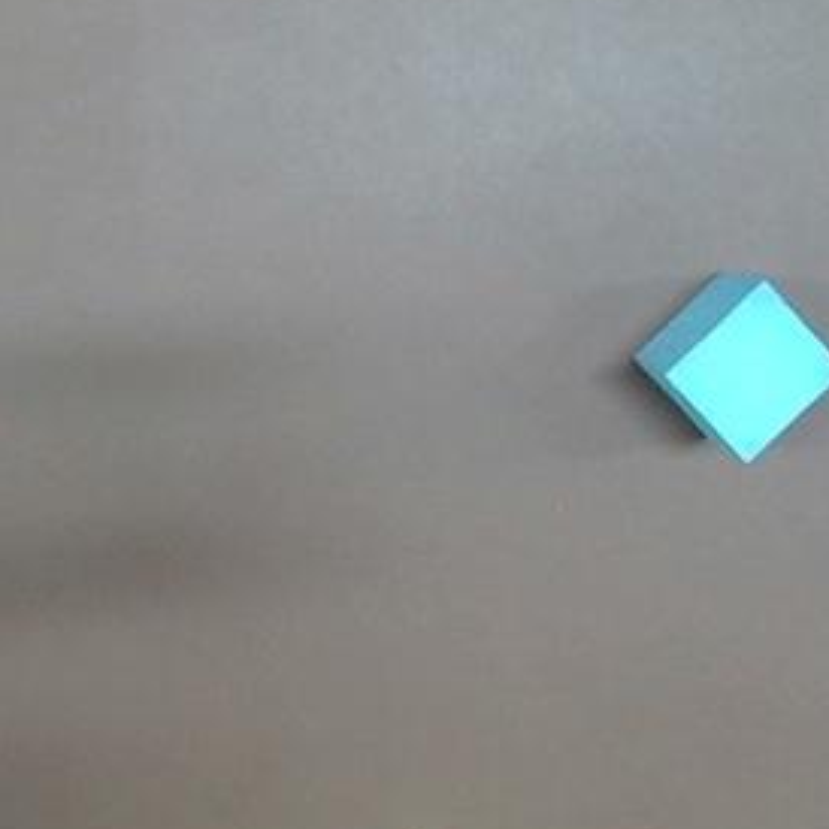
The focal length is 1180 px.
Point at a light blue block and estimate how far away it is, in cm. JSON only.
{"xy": [736, 361], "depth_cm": 52.3}
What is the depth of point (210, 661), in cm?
61.5
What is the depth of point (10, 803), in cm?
63.2
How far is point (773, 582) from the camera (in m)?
0.609
